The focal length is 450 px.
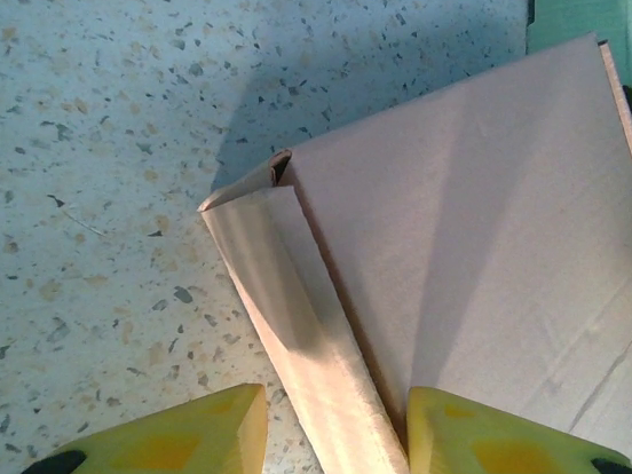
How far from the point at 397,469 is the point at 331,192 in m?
0.06

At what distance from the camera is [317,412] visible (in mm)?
105

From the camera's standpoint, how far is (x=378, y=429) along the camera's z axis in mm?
85

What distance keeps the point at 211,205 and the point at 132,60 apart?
0.04 m

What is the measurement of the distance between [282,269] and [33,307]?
0.05 meters

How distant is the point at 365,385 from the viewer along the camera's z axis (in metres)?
0.08

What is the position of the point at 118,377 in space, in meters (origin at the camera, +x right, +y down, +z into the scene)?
(-0.044, 0.031, 0.100)

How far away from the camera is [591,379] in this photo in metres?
0.13

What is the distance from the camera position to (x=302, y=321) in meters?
0.09

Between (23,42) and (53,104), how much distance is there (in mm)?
14

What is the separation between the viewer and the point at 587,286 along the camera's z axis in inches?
5.30

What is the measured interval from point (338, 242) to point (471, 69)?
13.3 cm

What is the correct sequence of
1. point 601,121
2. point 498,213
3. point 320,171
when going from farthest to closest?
point 601,121, point 498,213, point 320,171

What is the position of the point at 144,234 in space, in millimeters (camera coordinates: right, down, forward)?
(-40, -1, 106)

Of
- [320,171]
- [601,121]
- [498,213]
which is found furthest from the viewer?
[601,121]

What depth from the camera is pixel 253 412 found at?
0.08 meters

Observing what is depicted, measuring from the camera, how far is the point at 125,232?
0.341ft

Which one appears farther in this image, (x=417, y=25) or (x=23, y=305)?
(x=417, y=25)

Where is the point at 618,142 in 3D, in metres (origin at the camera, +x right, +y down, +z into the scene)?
(0.109, -0.034, 0.156)

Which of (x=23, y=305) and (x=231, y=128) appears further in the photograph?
(x=231, y=128)

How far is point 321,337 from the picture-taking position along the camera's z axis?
84 mm

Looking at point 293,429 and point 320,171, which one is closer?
point 320,171
